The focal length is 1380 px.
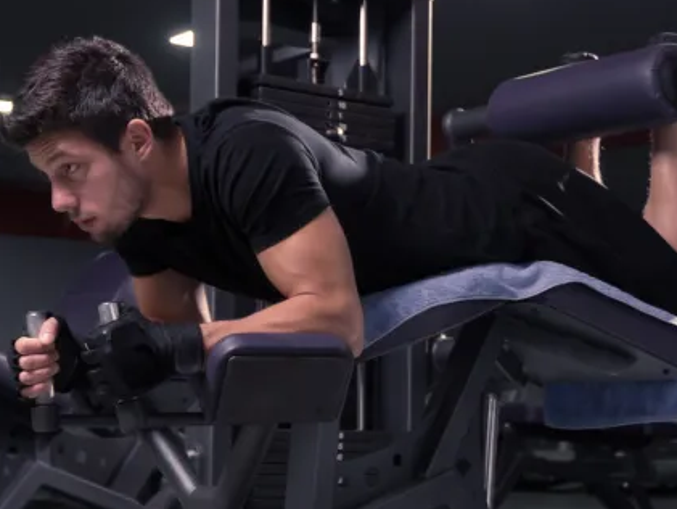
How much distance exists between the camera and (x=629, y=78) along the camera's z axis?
6.33ft

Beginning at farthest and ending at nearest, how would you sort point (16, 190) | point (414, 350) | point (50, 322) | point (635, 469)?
point (16, 190), point (635, 469), point (414, 350), point (50, 322)

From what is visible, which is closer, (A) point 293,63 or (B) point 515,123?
(B) point 515,123

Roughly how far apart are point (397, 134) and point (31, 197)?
1077 centimetres

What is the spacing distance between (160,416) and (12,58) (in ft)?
24.1

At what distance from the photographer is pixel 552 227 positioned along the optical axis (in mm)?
2025

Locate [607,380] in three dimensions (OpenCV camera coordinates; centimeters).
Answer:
(40, 19, 207)

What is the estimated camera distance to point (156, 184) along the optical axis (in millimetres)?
1801

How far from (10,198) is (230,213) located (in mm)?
11535

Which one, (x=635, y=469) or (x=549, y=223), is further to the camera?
(x=635, y=469)

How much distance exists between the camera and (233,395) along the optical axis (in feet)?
4.91

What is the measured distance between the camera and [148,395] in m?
1.69

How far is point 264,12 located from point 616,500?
2.87 metres

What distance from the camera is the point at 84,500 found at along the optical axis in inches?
124

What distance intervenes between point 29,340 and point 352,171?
1.76 feet

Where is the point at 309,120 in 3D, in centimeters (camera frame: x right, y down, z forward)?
(-5, -24, 248)

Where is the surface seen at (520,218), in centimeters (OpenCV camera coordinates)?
(26, -5, 200)

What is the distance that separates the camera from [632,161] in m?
11.1

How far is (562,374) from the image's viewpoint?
6.85 ft

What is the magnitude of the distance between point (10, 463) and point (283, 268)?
1.93 meters

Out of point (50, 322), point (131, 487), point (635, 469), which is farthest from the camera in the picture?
point (635, 469)

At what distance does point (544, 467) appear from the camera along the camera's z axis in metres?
4.85

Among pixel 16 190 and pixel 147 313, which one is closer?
pixel 147 313
